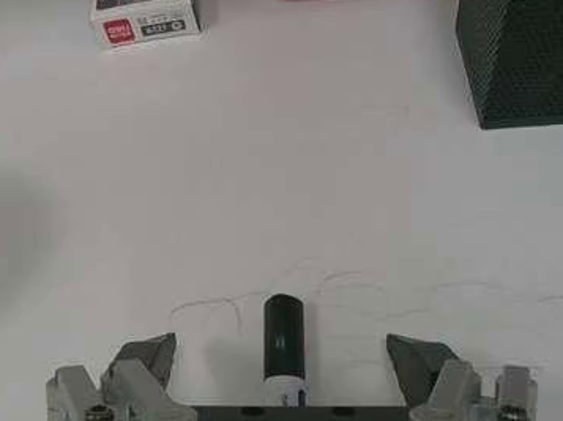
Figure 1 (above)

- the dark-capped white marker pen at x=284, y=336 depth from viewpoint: 22.4 cm
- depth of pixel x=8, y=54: 35.8 cm
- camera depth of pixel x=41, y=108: 32.8 cm
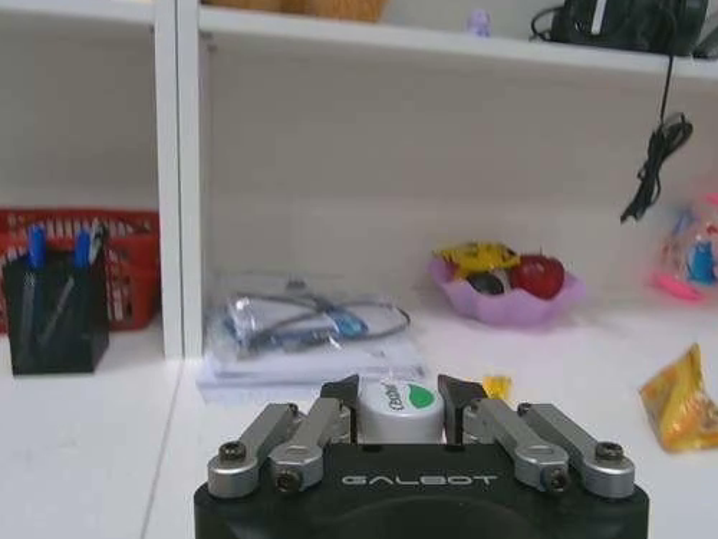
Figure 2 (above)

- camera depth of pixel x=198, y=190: 55.6 cm
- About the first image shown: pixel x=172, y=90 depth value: 32.5 cm
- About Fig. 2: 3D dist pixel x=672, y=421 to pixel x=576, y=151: 51.0 cm
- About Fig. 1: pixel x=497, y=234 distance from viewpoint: 25.6 cm
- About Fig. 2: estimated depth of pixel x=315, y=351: 60.1 cm
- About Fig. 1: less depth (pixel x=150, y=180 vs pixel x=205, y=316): pixel x=205, y=316
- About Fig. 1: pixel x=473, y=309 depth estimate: 23.9 cm
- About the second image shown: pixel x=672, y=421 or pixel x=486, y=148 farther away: pixel x=486, y=148
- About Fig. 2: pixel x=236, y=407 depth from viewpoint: 50.7 cm
